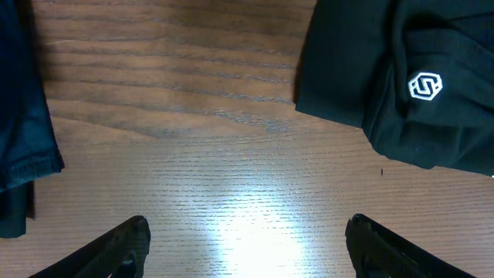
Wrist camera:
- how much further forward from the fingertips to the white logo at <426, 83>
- Around 8 centimeters to go.
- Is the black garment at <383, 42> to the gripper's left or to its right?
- Right, as far as I can tell.
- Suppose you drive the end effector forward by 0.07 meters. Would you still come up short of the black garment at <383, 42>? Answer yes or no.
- yes
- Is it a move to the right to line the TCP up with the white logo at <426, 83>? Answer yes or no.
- yes
